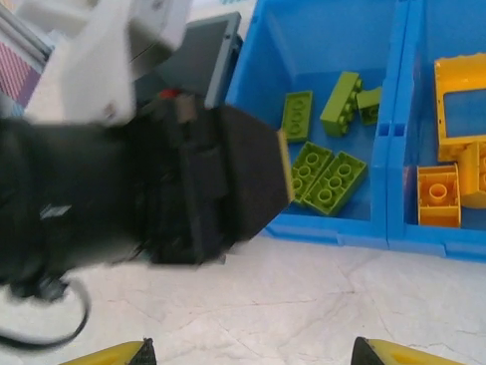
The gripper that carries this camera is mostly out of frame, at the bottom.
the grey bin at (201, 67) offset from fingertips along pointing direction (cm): 44
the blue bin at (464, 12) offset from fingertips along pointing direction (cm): 33
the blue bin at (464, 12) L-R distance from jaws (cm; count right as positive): 20
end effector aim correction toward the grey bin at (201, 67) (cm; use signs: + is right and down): (-6, -2)
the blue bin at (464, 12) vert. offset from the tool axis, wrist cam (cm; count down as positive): -8
